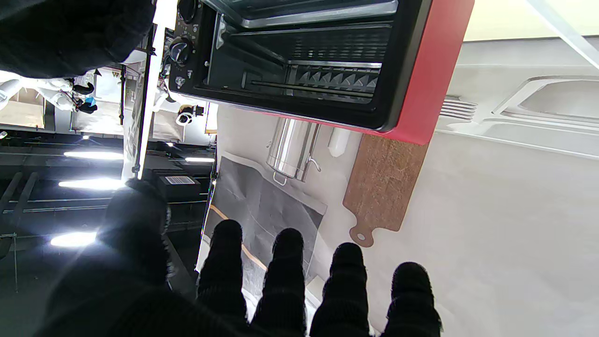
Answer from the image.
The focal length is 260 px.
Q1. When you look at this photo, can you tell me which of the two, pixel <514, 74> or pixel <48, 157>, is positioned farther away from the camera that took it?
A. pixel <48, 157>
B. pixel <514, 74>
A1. A. pixel <48, 157>

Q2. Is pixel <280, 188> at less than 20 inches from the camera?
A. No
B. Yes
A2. A. No

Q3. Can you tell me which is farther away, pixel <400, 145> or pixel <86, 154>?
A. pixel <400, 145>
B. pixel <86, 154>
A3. B. pixel <86, 154>

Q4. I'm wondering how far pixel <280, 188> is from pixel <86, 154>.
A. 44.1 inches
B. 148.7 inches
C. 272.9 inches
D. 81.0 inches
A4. B. 148.7 inches

